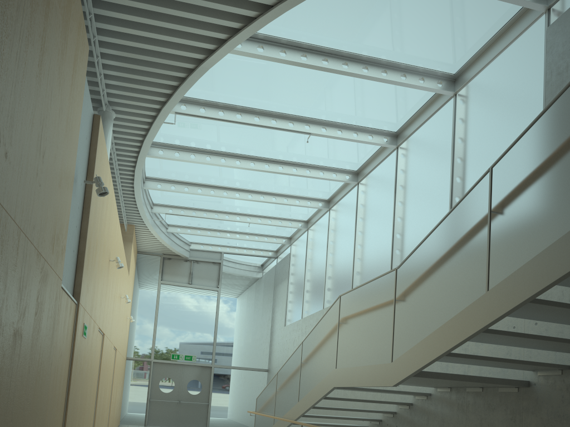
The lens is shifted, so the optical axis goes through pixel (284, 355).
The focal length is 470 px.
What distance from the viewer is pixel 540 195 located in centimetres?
315

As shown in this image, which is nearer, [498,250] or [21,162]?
[21,162]

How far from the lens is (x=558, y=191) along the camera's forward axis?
3011 mm

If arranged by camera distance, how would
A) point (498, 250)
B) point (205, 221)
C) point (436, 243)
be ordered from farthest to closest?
point (205, 221) > point (436, 243) > point (498, 250)

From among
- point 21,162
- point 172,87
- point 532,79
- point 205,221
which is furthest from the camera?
point 205,221

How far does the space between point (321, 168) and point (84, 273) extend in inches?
259

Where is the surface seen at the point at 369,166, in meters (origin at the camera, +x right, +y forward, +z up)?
(1.75, 9.73, 3.88)

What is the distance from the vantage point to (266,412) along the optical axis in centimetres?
979

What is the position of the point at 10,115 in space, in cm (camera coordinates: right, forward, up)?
(-134, 230, 117)

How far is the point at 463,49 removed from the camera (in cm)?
638

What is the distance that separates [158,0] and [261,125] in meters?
3.10

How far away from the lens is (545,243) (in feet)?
10.1

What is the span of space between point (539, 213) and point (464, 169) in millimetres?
3949

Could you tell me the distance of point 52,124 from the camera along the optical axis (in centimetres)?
311

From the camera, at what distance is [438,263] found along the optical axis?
13.9 feet

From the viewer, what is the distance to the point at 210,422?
15804mm

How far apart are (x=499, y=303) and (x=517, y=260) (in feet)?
1.05

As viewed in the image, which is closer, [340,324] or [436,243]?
[436,243]

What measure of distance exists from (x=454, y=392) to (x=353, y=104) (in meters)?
4.92

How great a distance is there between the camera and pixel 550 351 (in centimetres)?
455

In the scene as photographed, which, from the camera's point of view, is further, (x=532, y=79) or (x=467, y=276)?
(x=532, y=79)

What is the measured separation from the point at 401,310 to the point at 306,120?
5000 millimetres

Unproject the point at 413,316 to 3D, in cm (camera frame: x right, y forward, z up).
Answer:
(124, 457, 37)
